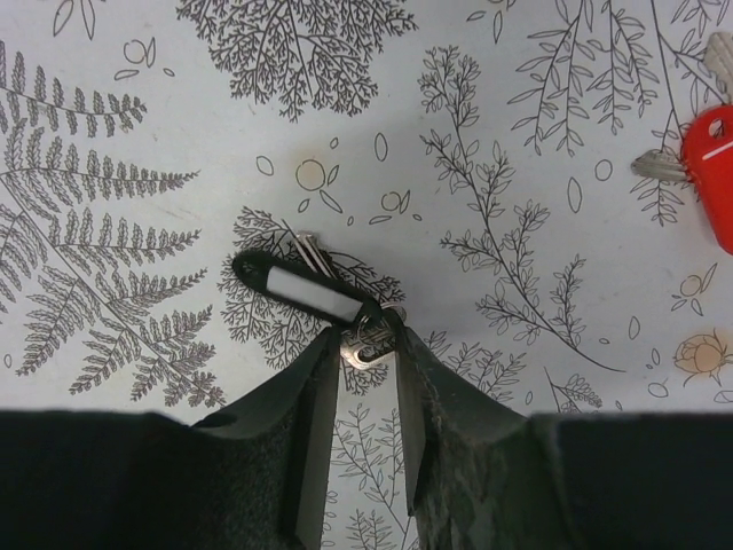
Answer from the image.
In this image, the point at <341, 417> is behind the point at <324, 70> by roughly 4.1 cm.
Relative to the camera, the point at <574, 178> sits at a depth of 13.9 cm.
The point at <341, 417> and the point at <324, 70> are 11.7 cm apart.
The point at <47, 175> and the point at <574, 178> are 16.0 cm apart.
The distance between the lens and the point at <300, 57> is 12.4 cm.
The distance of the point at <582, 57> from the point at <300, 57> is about 8.0 cm.
